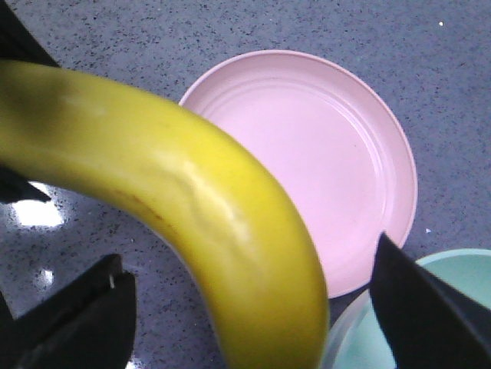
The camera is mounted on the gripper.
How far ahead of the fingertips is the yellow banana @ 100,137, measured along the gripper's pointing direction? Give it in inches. around 0.3 inches
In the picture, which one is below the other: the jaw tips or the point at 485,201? the jaw tips
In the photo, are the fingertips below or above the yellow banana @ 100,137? below
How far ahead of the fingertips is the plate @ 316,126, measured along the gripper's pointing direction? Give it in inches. around 8.7 inches
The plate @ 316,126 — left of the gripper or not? no
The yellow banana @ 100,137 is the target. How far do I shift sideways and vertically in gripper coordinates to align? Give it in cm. 4.4 centimeters to the left, 4.3 centimeters up
